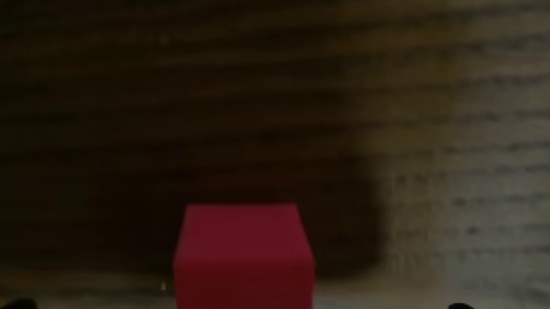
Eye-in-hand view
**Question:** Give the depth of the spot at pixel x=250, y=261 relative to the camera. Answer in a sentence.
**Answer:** From where the picture was taken, the spot at pixel x=250, y=261 is about 3.3 inches away.

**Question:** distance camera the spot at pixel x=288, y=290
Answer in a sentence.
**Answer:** The spot at pixel x=288, y=290 appears at a camera distance of 3.4 inches.

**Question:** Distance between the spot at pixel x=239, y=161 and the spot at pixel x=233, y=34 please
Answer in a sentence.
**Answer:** The estimated distance from the spot at pixel x=233, y=34 to the spot at pixel x=239, y=161 is 1.1 inches.

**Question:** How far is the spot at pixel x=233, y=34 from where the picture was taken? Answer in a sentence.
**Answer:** The estimated depth of the spot at pixel x=233, y=34 from the camera is 4.1 inches.

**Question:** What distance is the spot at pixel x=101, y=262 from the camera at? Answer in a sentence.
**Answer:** The distance between the camera and the spot at pixel x=101, y=262 comes out to 4.5 inches.

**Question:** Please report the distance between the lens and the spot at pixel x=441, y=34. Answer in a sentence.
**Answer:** The estimated depth of the spot at pixel x=441, y=34 from the camera is 4.3 inches.

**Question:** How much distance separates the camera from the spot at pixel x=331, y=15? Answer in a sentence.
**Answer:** The distance between the camera and the spot at pixel x=331, y=15 comes out to 4.1 inches.

